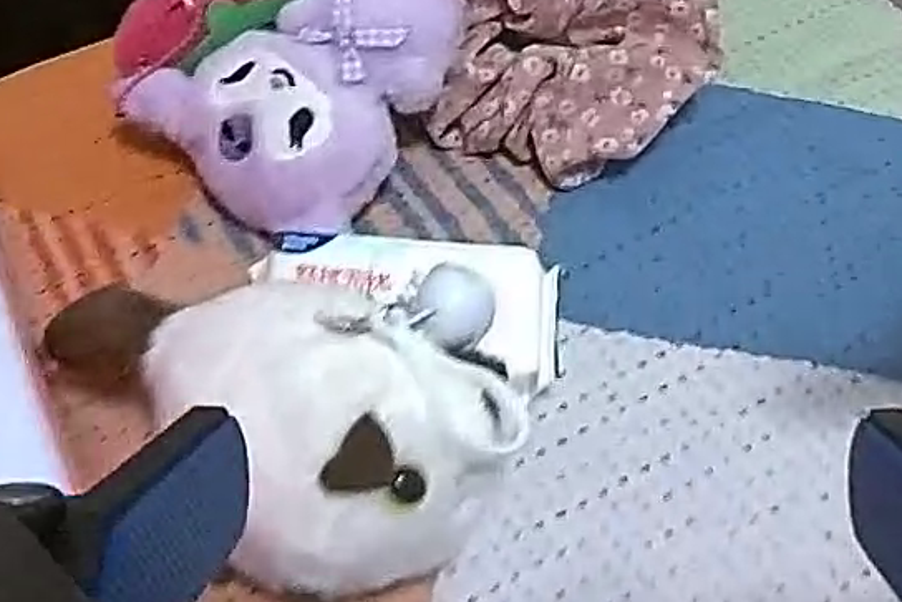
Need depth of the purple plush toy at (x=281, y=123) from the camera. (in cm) 37.2 cm
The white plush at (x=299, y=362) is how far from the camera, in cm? 26.5 cm
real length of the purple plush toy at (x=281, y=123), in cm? 9.5 cm
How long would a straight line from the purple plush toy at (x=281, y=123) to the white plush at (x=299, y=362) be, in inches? 4.8 in
